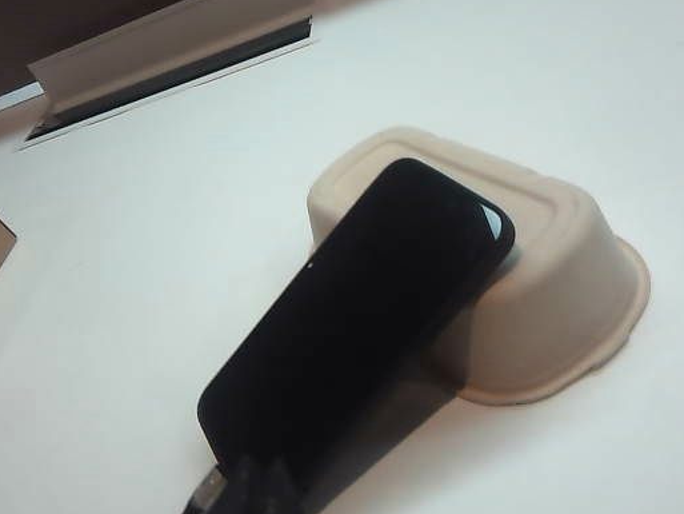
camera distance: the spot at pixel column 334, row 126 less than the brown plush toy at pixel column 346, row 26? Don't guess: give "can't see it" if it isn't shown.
can't see it
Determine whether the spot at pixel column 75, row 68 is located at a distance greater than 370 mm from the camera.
Yes
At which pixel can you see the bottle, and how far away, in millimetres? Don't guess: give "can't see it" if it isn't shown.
can't see it
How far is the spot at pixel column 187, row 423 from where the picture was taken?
Its depth is about 324 mm.
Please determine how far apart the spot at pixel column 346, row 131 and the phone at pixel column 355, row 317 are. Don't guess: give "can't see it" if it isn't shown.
Somewhere around 247 mm.
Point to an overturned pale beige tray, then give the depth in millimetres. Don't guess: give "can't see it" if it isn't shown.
column 554, row 303, 253 mm
